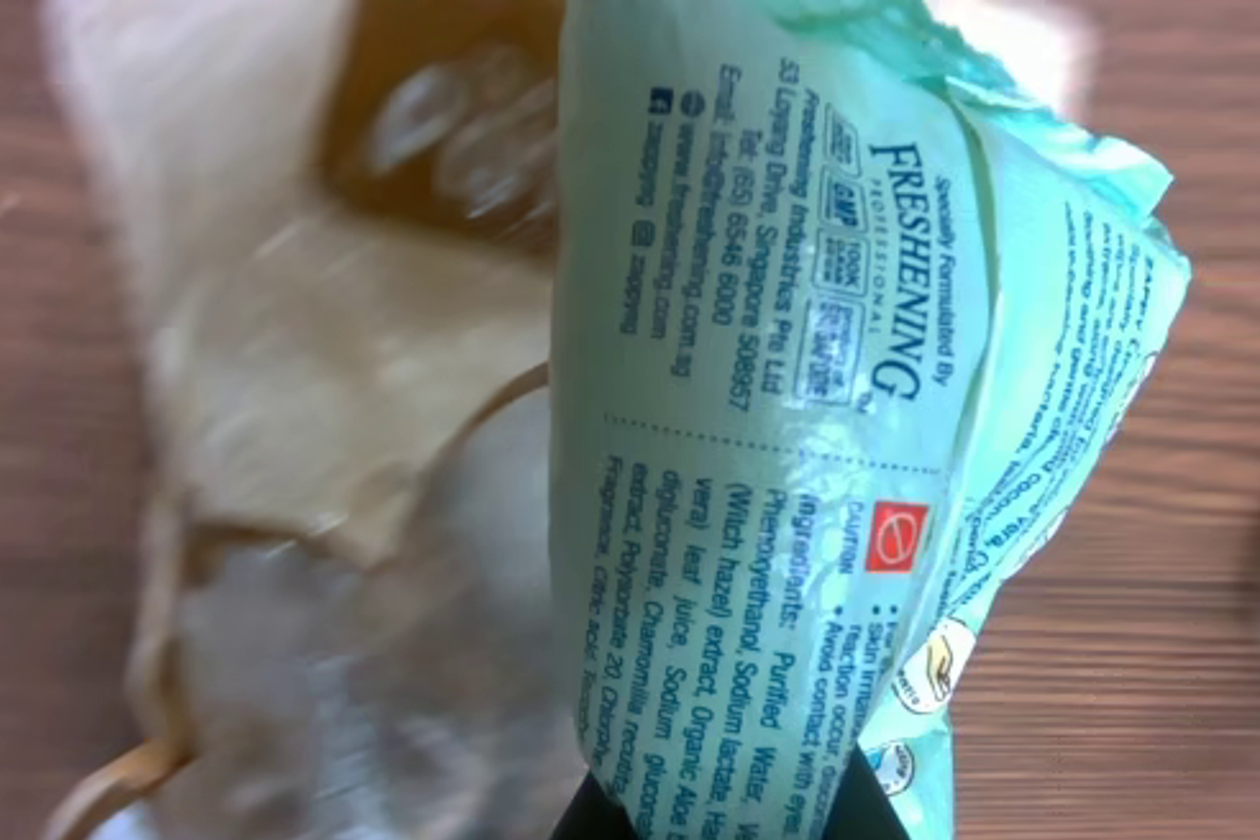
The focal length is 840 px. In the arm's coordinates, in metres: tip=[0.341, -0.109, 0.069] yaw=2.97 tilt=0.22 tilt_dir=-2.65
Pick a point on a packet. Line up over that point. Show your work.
Packet: at (874, 270)
Where the gripper would land: (647, 511)
Gap right in the picture ≈ 0.009 m
Gap up in the picture ≈ 0.056 m
Picture right, in the arm's axes = (cos(yaw), sin(yaw)) = (cos(2.97), sin(2.97)) = (-0.985, 0.171)
Picture up, in the arm's axes = (-sin(yaw), cos(yaw)) = (-0.171, -0.985)
Move = gap right × picture right + gap up × picture up = 0.009 × (-0.985, 0.171) + 0.056 × (-0.171, -0.985) = (-0.018, -0.054) m
New position = tip + move = (0.341, -0.109) + (-0.018, -0.054) = (0.323, -0.163) m
Distance to move = √((-0.018)² + (-0.054)²) = 0.057 m
Lined up to begin with (within 0.02 m)? 0.057 ≥ 0.02, so no
